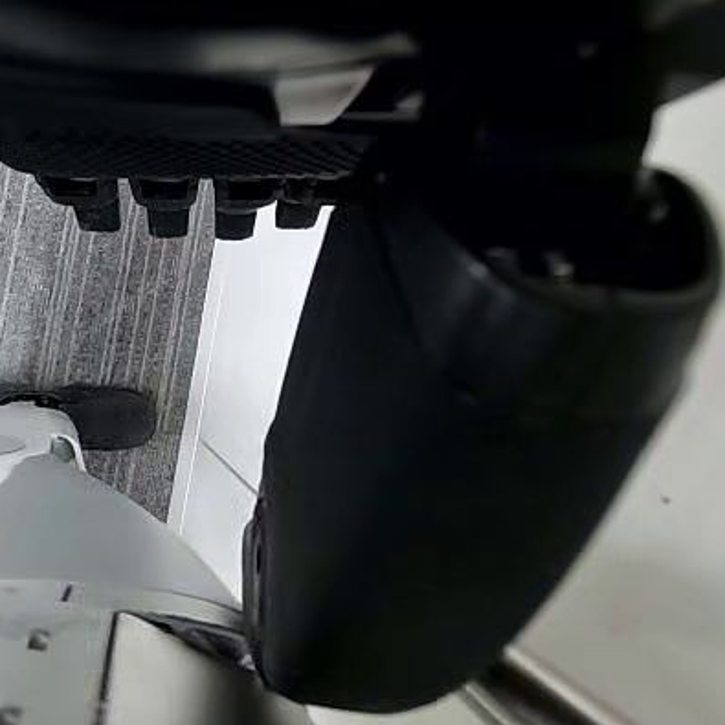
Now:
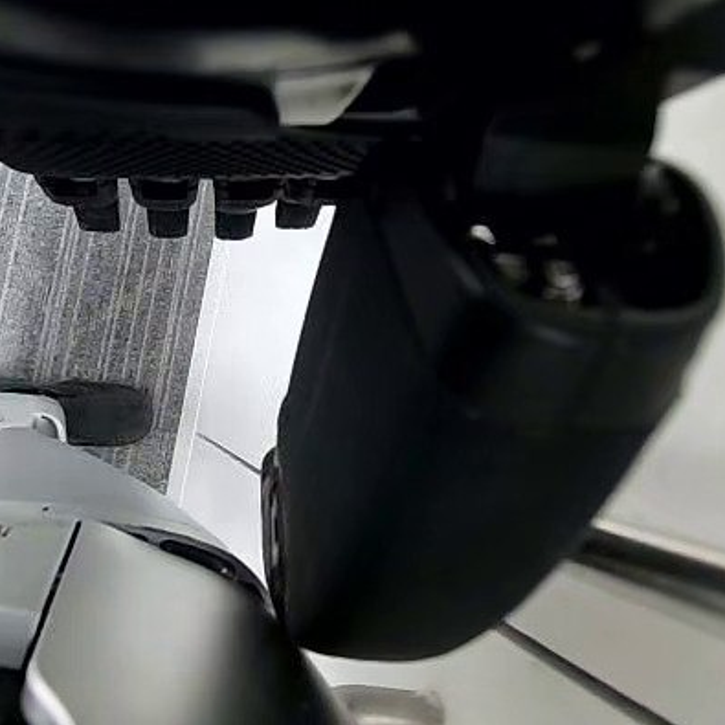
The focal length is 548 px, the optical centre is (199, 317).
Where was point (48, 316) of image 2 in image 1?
[50, 320]
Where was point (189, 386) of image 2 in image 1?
[193, 388]
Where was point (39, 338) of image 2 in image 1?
[41, 343]
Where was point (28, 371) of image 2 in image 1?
[31, 376]
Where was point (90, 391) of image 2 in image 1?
[93, 396]
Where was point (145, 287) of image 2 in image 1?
[147, 288]
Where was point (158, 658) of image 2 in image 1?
out of view
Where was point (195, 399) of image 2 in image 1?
[198, 401]
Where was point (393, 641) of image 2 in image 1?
on the gripper
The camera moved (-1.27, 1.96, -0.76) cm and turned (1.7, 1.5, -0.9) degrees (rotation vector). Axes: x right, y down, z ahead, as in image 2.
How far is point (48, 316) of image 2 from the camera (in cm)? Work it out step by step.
Same point in image 1: (50, 320)
Lens distortion: small
With the camera's turn undone = (50, 320) rotated by (-1.7, -1.5, 0.9) degrees = (34, 334)
Shift in y = 334 − 316 = 18 px
Pixels from centre = 334 − 317 = 17 px
Depth = (focal length × move down − pixels from centre × move ahead) ÷ shift = (548 × 1.96 − 17 × (-0.76)) ÷ 18 = (1074.08 − (-12.92)) ÷ 18 = 1087 ÷ 18 = 60.4 cm
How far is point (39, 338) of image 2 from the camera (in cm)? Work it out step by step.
Same point in image 1: (41, 343)
Lens distortion: small
With the camera's turn undone = (41, 343) rotated by (-1.7, -1.5, 0.9) degrees = (25, 357)
Shift in y = 357 − 338 = 19 px
Pixels from centre = 357 − 317 = 40 px
Depth = (focal length × move down − pixels from centre × move ahead) ÷ shift = (548 × 1.96 − 40 × (-0.76)) ÷ 19 = (1074.08 − (-30.4)) ÷ 19 = 1104.48 ÷ 19 = 58.1 cm
